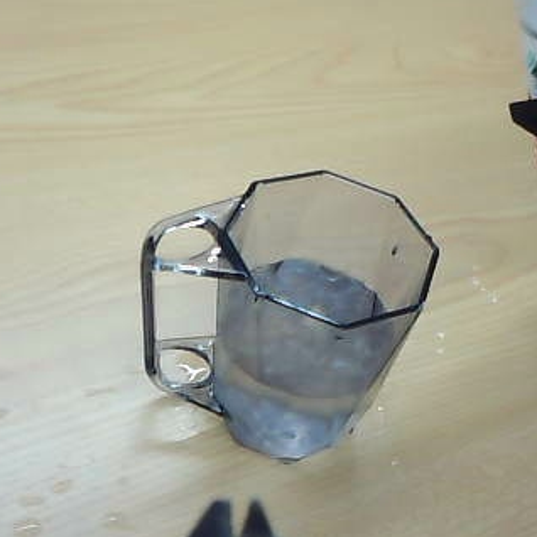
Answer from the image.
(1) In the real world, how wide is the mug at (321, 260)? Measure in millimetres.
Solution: 101 millimetres.
